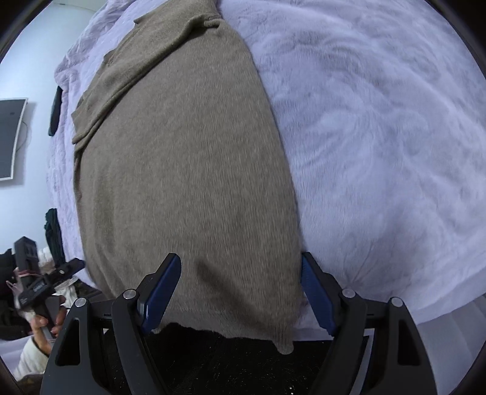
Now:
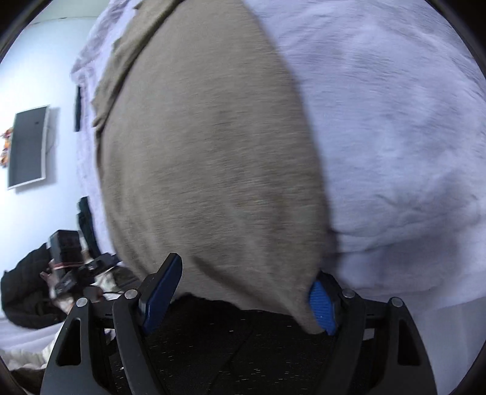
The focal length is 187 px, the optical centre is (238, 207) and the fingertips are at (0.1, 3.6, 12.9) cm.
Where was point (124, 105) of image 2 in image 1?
[112, 132]
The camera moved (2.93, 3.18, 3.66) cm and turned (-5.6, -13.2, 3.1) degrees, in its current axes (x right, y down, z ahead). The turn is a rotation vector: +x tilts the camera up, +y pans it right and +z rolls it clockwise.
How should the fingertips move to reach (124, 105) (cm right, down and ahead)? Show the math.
Same point in image 1: (112, 132)
Lens distortion: too large to triangulate
Depth by eye ~ 19.6 cm
Right of the camera ~ -15.8 cm
Down from the camera ~ -14.1 cm
From the fingertips = (right, down, depth) - fingertips = (-15.8, -14.1, 19.6) - (0.1, 3.6, 12.9) = (-15.9, -17.7, 6.7) cm
Would the fingertips close on that exact spot? no
